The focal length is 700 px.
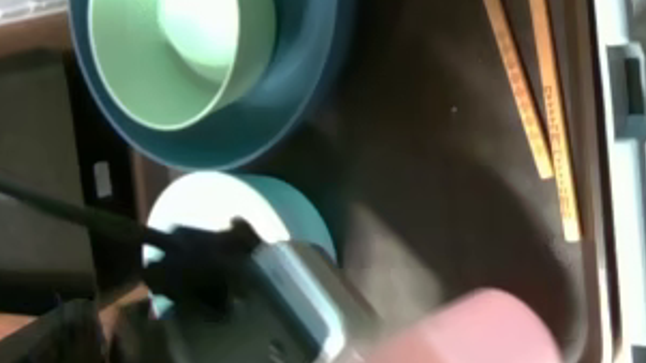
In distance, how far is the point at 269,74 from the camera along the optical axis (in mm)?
400

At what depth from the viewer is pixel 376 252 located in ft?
1.26

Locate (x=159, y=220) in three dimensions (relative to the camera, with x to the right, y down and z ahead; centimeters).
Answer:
(-9.3, 2.1, 42.4)

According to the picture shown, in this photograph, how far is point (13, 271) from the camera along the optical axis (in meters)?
0.60

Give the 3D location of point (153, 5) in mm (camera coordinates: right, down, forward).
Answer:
(-104, -109, 435)

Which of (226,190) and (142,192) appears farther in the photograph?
(142,192)

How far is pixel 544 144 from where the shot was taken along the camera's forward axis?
31.4 centimetres

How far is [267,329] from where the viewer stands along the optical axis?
0.735 ft

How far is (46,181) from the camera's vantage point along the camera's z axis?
1.815 ft

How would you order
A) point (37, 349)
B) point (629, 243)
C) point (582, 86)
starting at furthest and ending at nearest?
1. point (582, 86)
2. point (629, 243)
3. point (37, 349)

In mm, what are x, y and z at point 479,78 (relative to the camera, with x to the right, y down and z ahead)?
(76, -50, 329)

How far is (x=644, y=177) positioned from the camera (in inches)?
8.20

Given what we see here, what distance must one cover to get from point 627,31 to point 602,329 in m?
0.17

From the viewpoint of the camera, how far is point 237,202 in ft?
1.27

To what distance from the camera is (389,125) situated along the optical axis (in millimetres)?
364

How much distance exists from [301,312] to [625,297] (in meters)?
0.10

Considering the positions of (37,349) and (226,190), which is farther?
(226,190)

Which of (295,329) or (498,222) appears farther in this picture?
(498,222)

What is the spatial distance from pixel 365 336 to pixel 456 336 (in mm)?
78

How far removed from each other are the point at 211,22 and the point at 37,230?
248mm

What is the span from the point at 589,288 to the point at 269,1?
220mm

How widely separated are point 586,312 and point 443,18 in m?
0.15

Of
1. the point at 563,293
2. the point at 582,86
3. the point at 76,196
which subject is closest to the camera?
the point at 582,86
